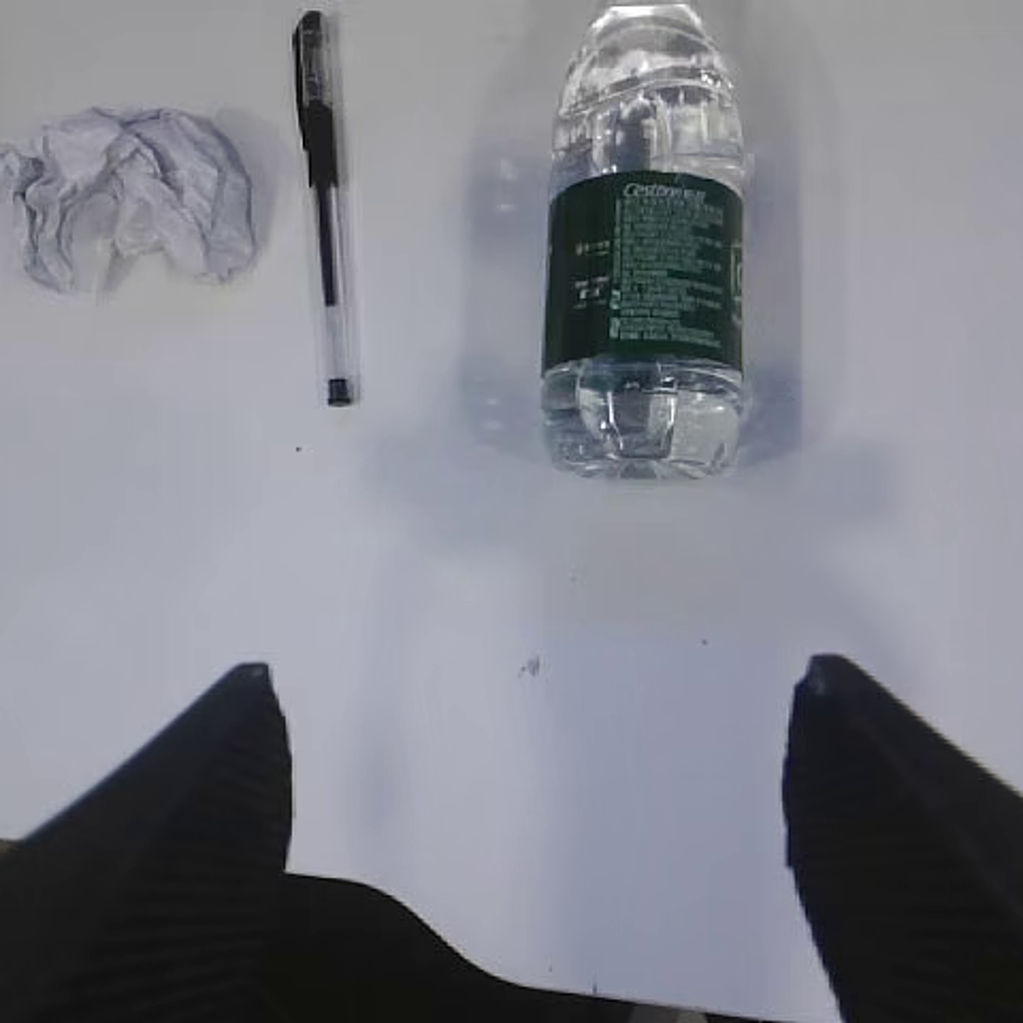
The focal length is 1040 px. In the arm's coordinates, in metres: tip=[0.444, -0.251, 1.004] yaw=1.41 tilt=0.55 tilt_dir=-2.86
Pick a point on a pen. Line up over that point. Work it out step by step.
Pen: pixel (310, 37)
Going straight down, the gripper lands at: (689, 596)
Offset right in the picture: about -0.138 m
Offset up in the picture: about 0.205 m
Picture right, in the arm's axes = (cos(yaw), sin(yaw)) = (cos(1.41), sin(1.41)) = (0.160, 0.987)
Picture up, in the arm's axes = (-sin(yaw), cos(yaw)) = (-0.987, 0.160)
Move = offset right * picture right + offset up * picture up = -0.138 * (0.160, 0.987) + 0.205 * (-0.987, 0.160) = (-0.224, -0.103) m
Goal = tip + move = (0.444, -0.251) + (-0.224, -0.103) = (0.220, -0.354) m
Distance to move = sqrt((-0.224)^2 + (-0.103)^2) = 0.247 m
Lined up before moving (within 0.02 m)? 0.247 >= 0.02, so no
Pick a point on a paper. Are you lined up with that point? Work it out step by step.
Paper: pixel (131, 186)
Going straight down, the gripper lands at: (689, 596)
Offset right in the picture: about -0.187 m
Offset up in the picture: about 0.140 m
Picture right, in the arm's axes = (cos(yaw), sin(yaw)) = (cos(1.41), sin(1.41)) = (0.160, 0.987)
Picture up, in the arm's axes = (-sin(yaw), cos(yaw)) = (-0.987, 0.160)
Move = offset right * picture right + offset up * picture up = -0.187 * (0.160, 0.987) + 0.140 * (-0.987, 0.160) = (-0.168, -0.162) m
Goal = tip + move = (0.444, -0.251) + (-0.168, -0.162) = (0.276, -0.413) m
Distance to move = sqrt((-0.168)^2 + (-0.162)^2) = 0.233 m
Lined up (within 0.02 m)? 0.233 >= 0.02, so no
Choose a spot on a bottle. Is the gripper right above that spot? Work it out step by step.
Bottle: pixel (646, 399)
Going straight down, the gripper lands at: (689, 596)
Offset right in the picture: about -0.007 m
Offset up in the picture: about 0.057 m
Picture right, in the arm's axes = (cos(yaw), sin(yaw)) = (cos(1.41), sin(1.41)) = (0.160, 0.987)
Picture up, in the arm's axes = (-sin(yaw), cos(yaw)) = (-0.987, 0.160)
Move = offset right * picture right + offset up * picture up = -0.007 * (0.160, 0.987) + 0.057 * (-0.987, 0.160) = (-0.057, 0.002) m
Goal = tip + move = (0.444, -0.251) + (-0.057, 0.002) = (0.387, -0.249) m
Distance to move = sqrt((-0.057)^2 + 0.002^2) = 0.057 m
Lined up (within 0.02 m)? 0.057 >= 0.02, so no
